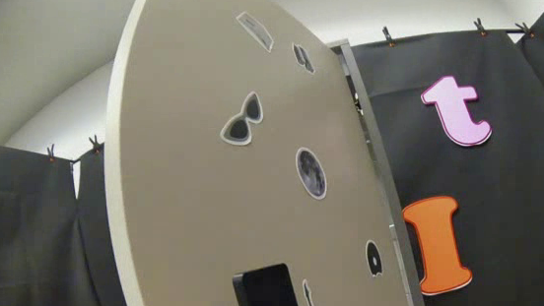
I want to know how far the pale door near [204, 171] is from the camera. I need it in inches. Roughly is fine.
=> Around 6 inches
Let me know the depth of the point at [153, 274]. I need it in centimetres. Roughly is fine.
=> Around 11 centimetres
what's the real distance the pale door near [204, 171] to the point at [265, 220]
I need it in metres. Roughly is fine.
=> Around 0.05 metres
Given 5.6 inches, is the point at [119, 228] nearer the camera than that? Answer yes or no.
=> Yes
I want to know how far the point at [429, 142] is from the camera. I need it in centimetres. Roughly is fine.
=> Around 76 centimetres
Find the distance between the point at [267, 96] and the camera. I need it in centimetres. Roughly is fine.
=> Around 25 centimetres
